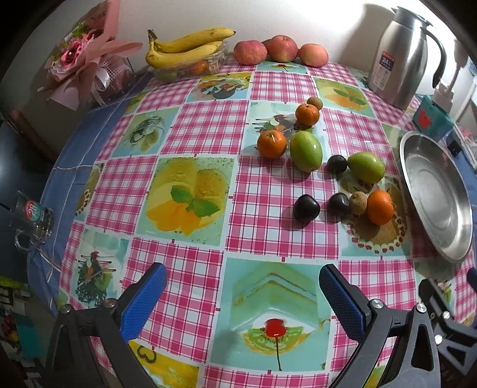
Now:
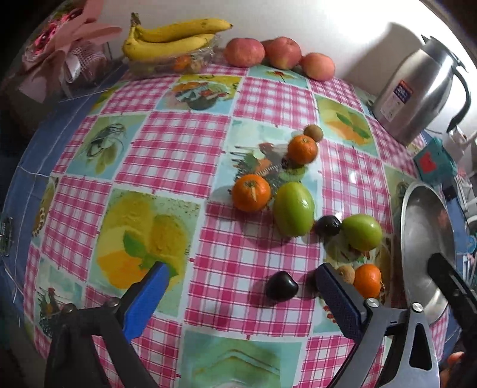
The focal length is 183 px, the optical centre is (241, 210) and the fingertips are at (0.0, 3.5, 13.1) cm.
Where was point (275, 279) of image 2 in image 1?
[300, 200]
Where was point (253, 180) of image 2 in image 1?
[272, 132]
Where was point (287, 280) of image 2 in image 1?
[310, 199]
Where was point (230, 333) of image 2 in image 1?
[267, 256]
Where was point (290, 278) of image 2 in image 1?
[312, 198]
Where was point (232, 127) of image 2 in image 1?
[251, 107]
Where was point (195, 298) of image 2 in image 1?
[235, 227]
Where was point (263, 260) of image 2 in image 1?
[288, 192]
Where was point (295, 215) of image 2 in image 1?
[307, 152]
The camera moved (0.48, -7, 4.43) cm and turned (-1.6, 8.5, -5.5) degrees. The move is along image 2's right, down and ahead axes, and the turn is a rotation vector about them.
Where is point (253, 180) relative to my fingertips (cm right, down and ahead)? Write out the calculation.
In image 1: (272, 132)
Lens distortion: too large to triangulate
Depth by eye ≈ 16.2 cm
Right of the camera = (x − centre x) × depth ÷ focal length = (253 − 241) × 16.2 ÷ 183 = 1.1 cm
Down from the camera = (y − centre y) × depth ÷ focal length = (180 − 210) × 16.2 ÷ 183 = -2.7 cm
Offset = (right, down, depth) − fingertips = (1.1, -2.7, 16.2) − (0.0, 3.5, 13.1) = (1.1, -6.2, 3.1) cm
Would closing now pinch that exact spot? no
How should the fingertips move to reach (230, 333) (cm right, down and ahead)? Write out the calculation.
In image 1: (267, 256)
Lens distortion: too large to triangulate
Depth by eye ≈ 14.1 cm
Right of the camera ≈ -1.1 cm
Down from the camera ≈ 11.3 cm
Offset = (right, down, depth) − fingertips = (-1.1, 11.3, 14.1) − (0.0, 3.5, 13.1) = (-1.1, 7.8, 1.0) cm
Would closing now pinch that exact spot? no
